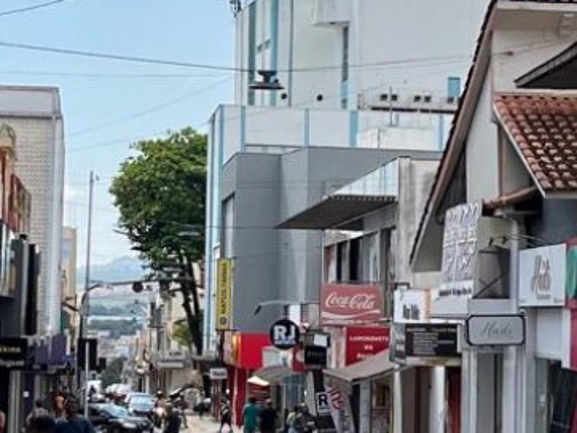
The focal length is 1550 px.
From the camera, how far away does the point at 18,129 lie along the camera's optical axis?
5800cm

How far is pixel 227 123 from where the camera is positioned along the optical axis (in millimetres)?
65349

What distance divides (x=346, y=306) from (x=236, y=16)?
39.5 metres

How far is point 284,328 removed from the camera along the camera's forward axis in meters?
42.4

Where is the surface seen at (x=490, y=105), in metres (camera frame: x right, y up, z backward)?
(3.12, 1.71, -24.07)

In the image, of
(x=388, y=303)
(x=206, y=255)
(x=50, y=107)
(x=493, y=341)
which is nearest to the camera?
(x=493, y=341)

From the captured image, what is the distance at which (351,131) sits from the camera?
62.9 meters

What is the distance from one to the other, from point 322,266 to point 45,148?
13.4m

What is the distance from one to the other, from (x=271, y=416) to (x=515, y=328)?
58.7 ft

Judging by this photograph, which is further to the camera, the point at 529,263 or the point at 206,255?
the point at 206,255

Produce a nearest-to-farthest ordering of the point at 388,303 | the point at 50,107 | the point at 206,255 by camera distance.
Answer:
1. the point at 388,303
2. the point at 50,107
3. the point at 206,255

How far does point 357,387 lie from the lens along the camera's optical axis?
38.4 m

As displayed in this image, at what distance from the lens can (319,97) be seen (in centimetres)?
6867

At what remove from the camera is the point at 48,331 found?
57.8 meters

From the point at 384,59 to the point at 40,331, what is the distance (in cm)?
1939

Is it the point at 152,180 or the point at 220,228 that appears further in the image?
the point at 152,180

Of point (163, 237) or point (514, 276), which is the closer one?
point (514, 276)

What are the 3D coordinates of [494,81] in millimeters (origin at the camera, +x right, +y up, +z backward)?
(3149, 2054, -23760)

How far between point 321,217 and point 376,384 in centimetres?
754

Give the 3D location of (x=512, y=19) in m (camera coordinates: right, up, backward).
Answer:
(3.41, 3.00, -23.76)

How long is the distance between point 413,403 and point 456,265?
8.11 meters

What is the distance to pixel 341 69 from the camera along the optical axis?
67.3 metres

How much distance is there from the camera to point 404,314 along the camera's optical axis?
30.2 m
